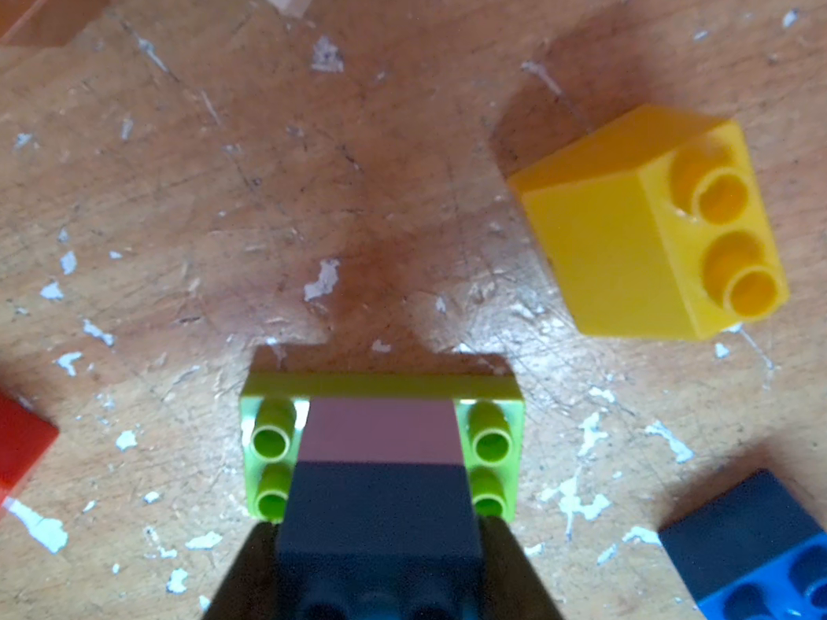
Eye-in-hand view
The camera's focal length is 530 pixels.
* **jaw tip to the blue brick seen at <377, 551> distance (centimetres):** 1.9
